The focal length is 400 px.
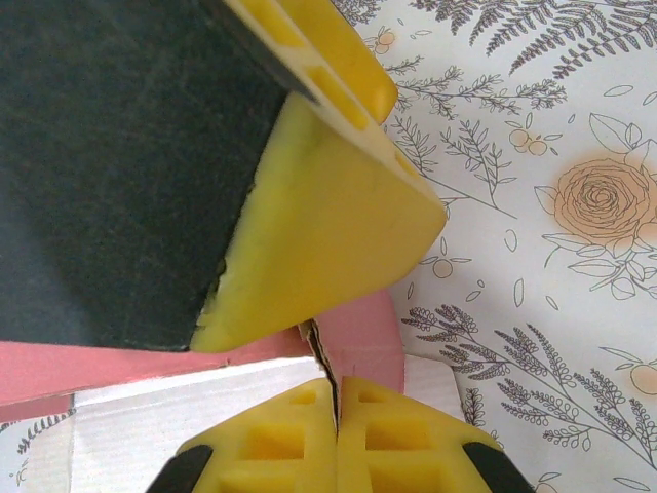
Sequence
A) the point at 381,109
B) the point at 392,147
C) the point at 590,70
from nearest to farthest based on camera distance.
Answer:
the point at 392,147
the point at 381,109
the point at 590,70

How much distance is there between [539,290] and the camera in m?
0.177

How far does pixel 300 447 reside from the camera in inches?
2.78

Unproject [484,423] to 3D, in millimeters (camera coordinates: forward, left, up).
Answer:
(167, -64, -75)

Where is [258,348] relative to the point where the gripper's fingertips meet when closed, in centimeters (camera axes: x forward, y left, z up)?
(-2.5, 1.4, 1.8)

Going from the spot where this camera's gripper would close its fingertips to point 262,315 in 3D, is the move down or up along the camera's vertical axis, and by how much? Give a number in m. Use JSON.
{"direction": "up", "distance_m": 0.027}

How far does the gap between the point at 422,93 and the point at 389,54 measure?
3.7 cm

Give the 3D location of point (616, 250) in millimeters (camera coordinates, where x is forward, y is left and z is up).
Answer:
(172, -124, -2)

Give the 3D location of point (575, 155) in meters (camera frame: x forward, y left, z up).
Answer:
(0.189, -0.116, 0.043)

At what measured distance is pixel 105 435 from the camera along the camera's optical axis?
223mm

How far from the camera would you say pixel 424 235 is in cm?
6.3

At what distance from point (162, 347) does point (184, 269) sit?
13mm

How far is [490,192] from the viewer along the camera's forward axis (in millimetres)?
197

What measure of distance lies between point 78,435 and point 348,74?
0.243 m

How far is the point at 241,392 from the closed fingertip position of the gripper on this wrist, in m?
0.135

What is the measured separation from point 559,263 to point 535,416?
0.066 meters

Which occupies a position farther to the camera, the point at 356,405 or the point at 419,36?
the point at 419,36

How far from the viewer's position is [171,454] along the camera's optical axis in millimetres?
205

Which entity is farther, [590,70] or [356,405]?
[590,70]

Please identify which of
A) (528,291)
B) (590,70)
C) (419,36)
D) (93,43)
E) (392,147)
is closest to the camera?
(93,43)

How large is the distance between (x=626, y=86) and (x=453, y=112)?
8.1 centimetres

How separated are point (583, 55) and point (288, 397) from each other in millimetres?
225

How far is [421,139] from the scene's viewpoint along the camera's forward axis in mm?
218

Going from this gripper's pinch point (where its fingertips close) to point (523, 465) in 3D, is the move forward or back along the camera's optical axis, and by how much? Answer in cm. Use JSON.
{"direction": "forward", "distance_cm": 6.5}

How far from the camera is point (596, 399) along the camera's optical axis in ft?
0.518

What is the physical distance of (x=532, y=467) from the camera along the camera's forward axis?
157 mm

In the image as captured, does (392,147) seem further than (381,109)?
No
